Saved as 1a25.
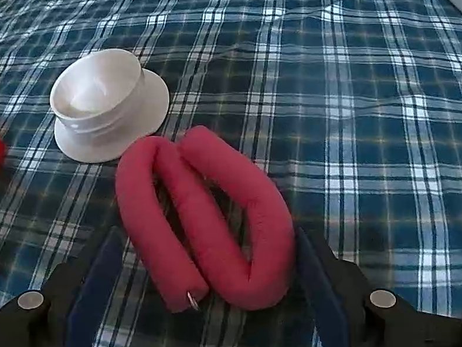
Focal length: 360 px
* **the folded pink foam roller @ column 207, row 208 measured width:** 0.05 m.
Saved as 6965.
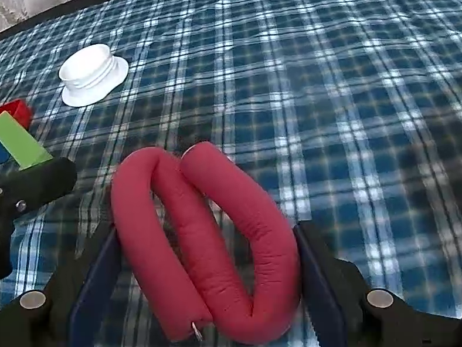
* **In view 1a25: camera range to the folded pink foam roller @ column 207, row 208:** 0.13 m.
